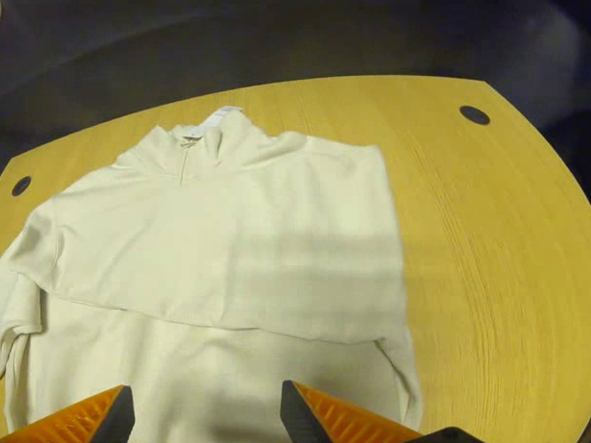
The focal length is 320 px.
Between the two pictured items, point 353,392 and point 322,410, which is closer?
point 322,410

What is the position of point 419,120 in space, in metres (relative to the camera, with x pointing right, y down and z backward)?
(0.212, -0.184, -0.451)

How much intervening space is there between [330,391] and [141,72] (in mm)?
609

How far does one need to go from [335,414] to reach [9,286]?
455 millimetres

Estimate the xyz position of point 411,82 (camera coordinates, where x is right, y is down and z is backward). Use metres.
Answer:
(0.256, -0.315, -0.537)

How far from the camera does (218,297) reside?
260 mm

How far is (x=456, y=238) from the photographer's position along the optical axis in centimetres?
31.5

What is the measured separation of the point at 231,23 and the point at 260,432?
0.607 meters

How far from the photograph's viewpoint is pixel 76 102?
0.470m

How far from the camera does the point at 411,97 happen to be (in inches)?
19.57

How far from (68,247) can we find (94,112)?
376 mm

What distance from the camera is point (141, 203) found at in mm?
353

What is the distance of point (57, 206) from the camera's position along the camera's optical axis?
1.187 feet

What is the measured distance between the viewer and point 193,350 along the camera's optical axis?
0.237 meters

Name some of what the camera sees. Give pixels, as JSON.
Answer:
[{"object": "counter", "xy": [503, 281]}]

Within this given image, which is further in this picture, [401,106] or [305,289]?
[401,106]

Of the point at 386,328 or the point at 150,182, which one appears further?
the point at 150,182

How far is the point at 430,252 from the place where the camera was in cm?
30.7
